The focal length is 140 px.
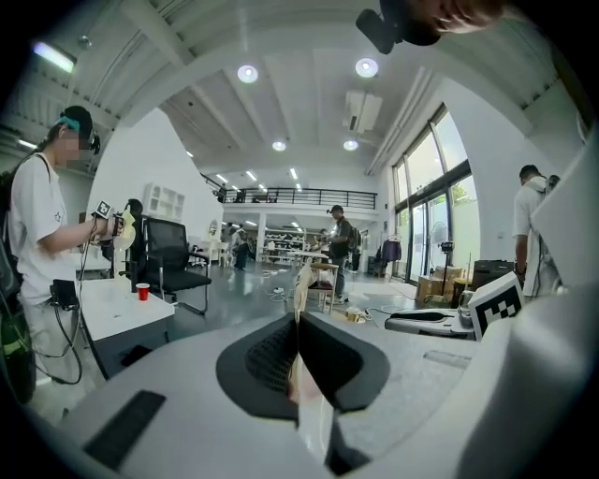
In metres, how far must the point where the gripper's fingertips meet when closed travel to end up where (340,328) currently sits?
0.04

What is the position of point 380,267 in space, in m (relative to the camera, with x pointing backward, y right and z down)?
(-4.579, 2.938, 0.979)

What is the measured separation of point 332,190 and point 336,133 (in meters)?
2.40

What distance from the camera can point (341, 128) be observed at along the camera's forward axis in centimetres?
452.3

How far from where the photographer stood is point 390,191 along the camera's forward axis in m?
4.53

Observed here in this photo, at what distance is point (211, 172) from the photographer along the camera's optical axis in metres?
6.36

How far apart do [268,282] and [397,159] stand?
5.90m

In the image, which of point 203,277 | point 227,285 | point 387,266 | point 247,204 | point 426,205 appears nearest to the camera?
point 203,277

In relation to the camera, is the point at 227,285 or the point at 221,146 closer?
the point at 227,285

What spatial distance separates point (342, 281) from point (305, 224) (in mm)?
4695

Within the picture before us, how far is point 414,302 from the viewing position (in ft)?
6.72

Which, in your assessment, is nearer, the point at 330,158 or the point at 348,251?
the point at 348,251

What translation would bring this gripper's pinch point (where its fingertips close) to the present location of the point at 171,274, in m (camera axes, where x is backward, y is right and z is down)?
(-0.963, -1.228, 0.284)

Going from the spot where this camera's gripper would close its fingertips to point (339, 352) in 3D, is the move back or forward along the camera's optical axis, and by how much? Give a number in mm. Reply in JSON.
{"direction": "back", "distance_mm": 40}

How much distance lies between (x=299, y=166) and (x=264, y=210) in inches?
101.97

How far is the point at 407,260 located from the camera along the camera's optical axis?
367.1cm

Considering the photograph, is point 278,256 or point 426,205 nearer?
point 426,205

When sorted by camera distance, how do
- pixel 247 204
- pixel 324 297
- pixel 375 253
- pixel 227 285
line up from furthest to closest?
pixel 247 204 → pixel 375 253 → pixel 227 285 → pixel 324 297

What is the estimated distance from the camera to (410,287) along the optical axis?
10.084 ft

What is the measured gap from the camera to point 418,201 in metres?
3.22

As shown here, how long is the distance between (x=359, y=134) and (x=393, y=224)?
348.9 cm

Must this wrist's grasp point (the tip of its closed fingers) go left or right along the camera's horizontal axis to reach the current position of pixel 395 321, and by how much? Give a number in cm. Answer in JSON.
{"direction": "right", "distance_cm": 13.9}

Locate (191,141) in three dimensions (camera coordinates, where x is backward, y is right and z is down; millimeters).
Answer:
(-4810, -4945, -4558)

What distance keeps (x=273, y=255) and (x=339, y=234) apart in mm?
4182

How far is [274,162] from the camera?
6137 mm

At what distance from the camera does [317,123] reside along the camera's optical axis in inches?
180.79

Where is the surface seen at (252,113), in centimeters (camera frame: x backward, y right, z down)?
(-424.4, -178.0, -490.7)
